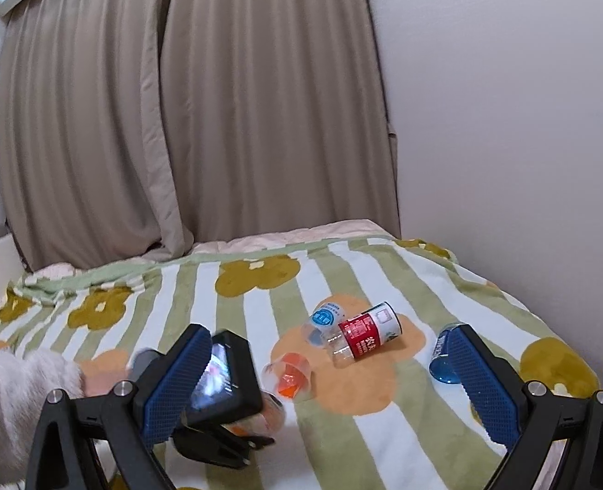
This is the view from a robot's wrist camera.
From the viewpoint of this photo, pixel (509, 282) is 61 centimetres away.
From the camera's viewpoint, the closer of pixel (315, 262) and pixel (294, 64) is pixel (315, 262).
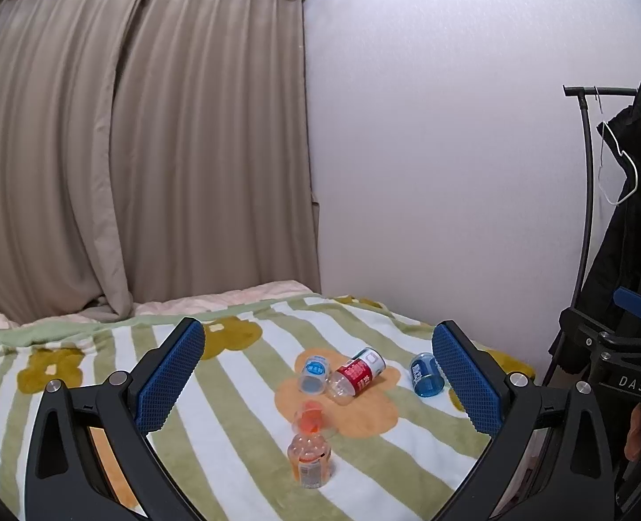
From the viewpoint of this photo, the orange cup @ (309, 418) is 43 centimetres away.
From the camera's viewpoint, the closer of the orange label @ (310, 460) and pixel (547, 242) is the orange label @ (310, 460).
